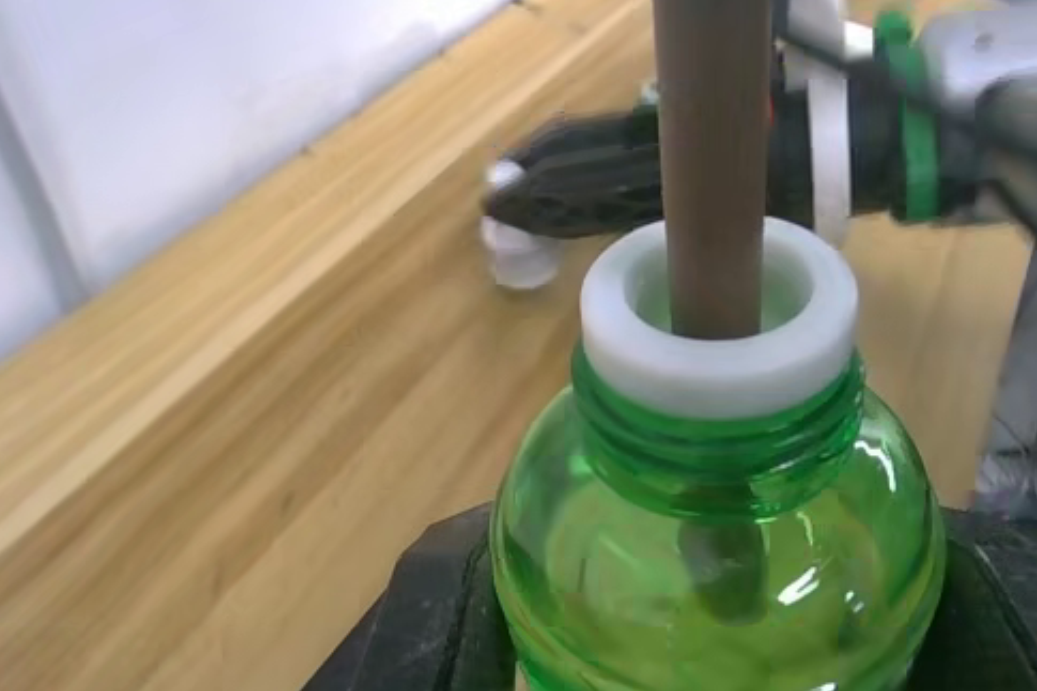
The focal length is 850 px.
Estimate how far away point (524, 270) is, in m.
0.311
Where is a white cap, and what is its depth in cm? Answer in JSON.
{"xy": [757, 375], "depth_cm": 5.9}
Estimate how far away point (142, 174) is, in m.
0.315
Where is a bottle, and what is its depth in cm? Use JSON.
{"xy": [721, 550], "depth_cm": 6.7}
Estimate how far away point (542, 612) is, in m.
0.073
